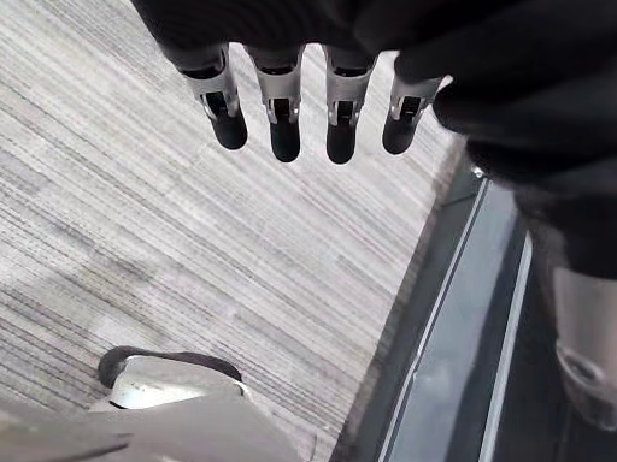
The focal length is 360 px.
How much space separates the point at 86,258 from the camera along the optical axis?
0.52 metres

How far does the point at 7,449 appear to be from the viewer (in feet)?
0.35

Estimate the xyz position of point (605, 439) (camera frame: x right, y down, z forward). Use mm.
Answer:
(484, 341, 567)

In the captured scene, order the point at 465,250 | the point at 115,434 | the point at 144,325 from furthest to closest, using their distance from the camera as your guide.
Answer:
the point at 465,250 > the point at 144,325 > the point at 115,434

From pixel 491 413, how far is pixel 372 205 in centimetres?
41.9

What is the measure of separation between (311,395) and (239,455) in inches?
18.06

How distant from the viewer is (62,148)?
0.54 m

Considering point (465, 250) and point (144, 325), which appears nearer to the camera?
point (144, 325)

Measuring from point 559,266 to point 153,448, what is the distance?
14.7cm

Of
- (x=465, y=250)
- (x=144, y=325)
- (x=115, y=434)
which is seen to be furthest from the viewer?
(x=465, y=250)

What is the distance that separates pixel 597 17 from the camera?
4.3 cm

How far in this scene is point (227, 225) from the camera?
61.1cm

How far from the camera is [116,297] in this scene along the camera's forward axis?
0.52m

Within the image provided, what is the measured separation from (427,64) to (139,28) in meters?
0.71

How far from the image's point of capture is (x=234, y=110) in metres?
0.15

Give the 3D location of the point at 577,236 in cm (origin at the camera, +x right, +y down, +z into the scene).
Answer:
(4.9, 0.1, 6.5)

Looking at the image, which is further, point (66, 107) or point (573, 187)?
point (66, 107)

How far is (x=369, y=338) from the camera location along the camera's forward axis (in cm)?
66.9

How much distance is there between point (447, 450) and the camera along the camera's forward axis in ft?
1.71

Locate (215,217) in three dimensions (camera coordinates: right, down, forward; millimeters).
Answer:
(-150, -22, 606)

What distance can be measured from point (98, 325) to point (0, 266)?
5.30 inches

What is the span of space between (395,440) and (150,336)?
371 millimetres
